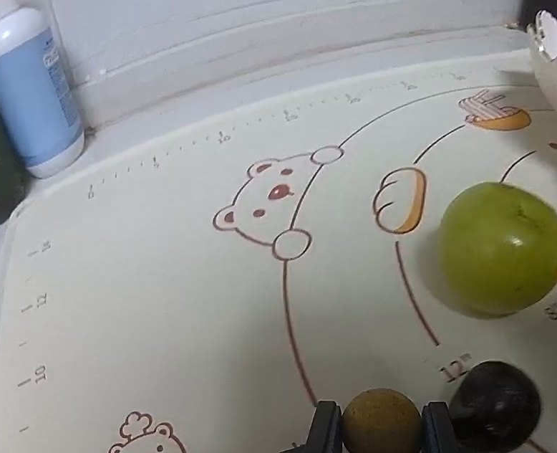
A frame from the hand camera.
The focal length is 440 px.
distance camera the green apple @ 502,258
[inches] about 5.0 inches
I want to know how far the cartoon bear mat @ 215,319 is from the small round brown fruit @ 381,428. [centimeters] about 9.4 centimeters
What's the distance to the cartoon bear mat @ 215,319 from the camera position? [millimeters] about 178 millimeters
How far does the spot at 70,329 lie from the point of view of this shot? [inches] about 7.6 inches
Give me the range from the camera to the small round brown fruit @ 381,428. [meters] about 0.101 meters
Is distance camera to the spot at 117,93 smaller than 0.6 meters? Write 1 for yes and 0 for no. 1
